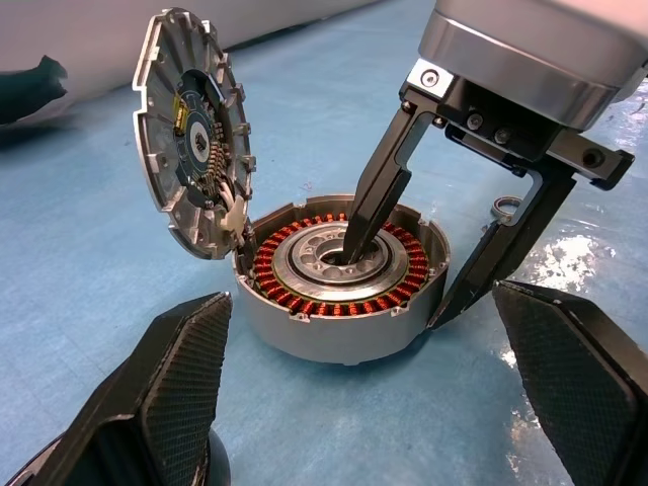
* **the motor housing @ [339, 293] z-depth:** 17 centimetres
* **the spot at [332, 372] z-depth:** 18 centimetres
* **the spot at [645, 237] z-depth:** 24 centimetres
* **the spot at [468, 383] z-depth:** 17 centimetres
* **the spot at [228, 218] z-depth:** 17 centimetres
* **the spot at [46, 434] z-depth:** 17 centimetres
